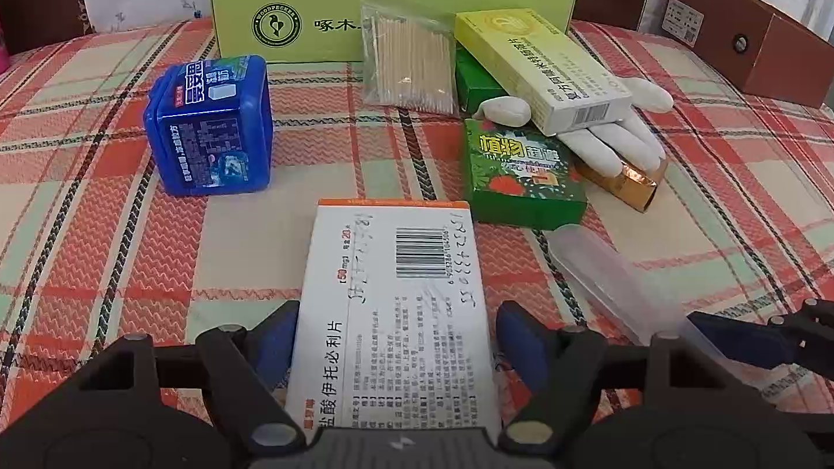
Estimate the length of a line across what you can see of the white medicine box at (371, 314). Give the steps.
True size ≈ 6.2 cm
Edges: (300, 311), (487, 320)
Size in the image = √((487 − 300)² + (320 − 311)²) = 187 px
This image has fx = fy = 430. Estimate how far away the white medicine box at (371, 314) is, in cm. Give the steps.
Distance from the camera = focal length × true size ÷ size in the image = 430 × 6.2 ÷ 187 = 14.3 cm
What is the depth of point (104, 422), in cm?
5.4
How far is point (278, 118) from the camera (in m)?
0.256
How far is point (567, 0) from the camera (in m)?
0.295
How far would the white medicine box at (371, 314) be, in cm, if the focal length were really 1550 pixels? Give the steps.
Distance from the camera = focal length × true size ÷ size in the image = 1550 × 6.2 ÷ 187 = 51.4 cm
